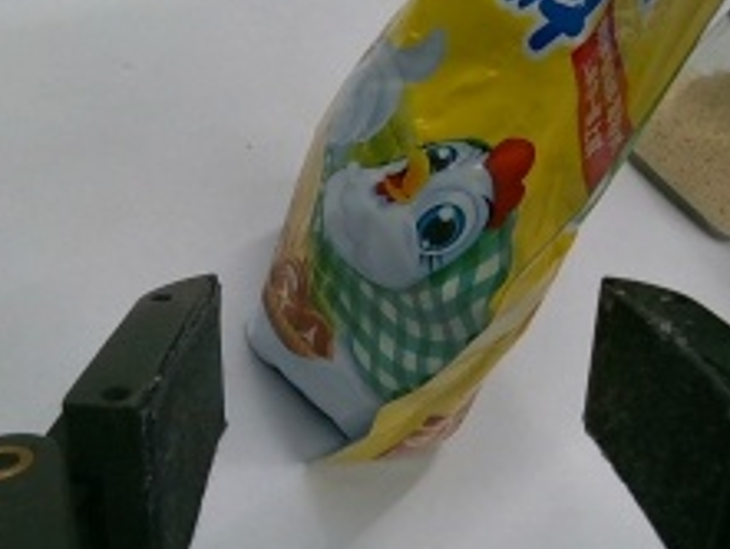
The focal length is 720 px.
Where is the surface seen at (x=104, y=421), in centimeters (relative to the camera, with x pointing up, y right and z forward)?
(-1.5, -2.6, 7.1)

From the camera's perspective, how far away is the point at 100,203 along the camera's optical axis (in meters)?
0.20

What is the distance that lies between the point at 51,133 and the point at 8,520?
0.17 m

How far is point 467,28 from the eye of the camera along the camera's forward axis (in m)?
0.14

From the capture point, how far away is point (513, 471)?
0.683 feet

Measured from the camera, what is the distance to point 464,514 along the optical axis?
194 millimetres

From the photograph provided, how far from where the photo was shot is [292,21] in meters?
0.28

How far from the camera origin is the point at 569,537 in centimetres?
20.3

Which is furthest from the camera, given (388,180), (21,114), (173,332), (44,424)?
(21,114)

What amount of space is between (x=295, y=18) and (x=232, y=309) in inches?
5.40

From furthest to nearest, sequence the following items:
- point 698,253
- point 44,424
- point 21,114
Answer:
point 698,253, point 21,114, point 44,424

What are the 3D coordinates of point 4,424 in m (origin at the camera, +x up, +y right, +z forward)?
(-0.035, -0.084, 0.161)

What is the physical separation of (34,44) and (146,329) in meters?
0.18

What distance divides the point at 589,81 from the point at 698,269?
0.679ft

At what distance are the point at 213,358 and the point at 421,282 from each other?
5.1 cm

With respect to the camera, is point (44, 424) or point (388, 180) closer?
point (388, 180)

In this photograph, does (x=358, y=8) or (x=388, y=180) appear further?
(x=358, y=8)

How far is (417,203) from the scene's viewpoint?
0.14 metres

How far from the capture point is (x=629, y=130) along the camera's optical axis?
0.10 meters

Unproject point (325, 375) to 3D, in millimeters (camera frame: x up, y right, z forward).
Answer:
(-24, -9, 166)

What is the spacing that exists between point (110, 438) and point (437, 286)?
0.08 meters

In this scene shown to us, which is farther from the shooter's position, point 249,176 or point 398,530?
point 249,176

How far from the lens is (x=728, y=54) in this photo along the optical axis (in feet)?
0.90
